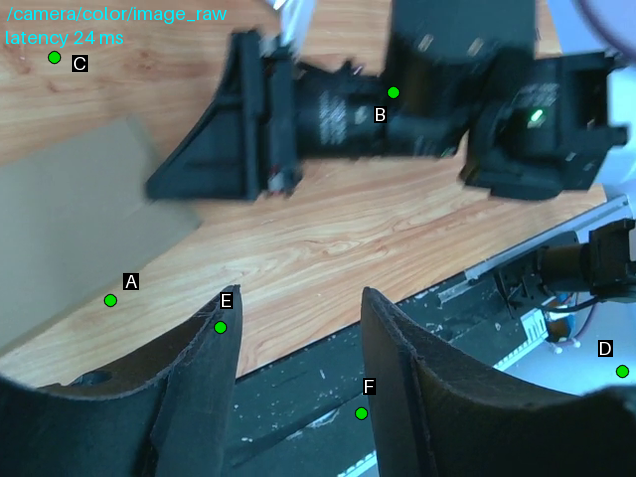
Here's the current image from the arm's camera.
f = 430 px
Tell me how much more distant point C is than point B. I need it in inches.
Point C sits 2.5 inches further back.
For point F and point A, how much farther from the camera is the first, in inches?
3.7 inches farther.
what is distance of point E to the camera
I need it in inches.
Approximately 4.2 inches.
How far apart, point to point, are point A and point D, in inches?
My estimate is 28.9 inches.
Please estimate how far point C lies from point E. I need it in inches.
About 12.4 inches.
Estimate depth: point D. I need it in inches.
It's about 26.2 inches away.
